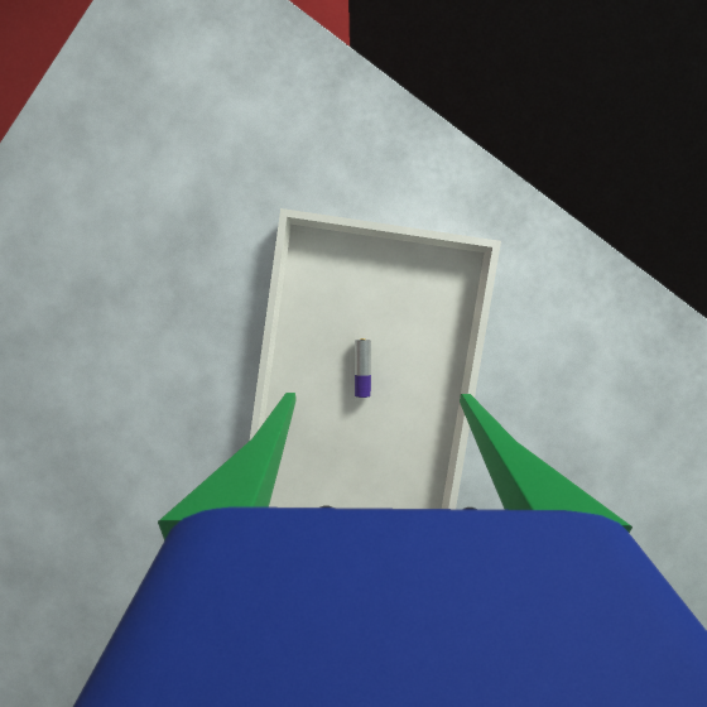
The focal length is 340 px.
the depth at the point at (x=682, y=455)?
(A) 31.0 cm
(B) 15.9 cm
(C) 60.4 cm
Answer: (A)
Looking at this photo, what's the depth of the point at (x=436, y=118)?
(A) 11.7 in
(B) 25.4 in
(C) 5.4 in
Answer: (A)
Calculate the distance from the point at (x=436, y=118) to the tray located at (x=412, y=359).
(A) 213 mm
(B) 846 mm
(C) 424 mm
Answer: (A)
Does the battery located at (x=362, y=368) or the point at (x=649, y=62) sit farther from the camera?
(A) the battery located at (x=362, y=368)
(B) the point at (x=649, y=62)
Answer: (B)
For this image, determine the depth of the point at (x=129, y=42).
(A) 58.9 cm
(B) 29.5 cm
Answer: (B)
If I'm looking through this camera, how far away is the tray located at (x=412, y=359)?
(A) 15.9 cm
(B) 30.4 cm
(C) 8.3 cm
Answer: (B)
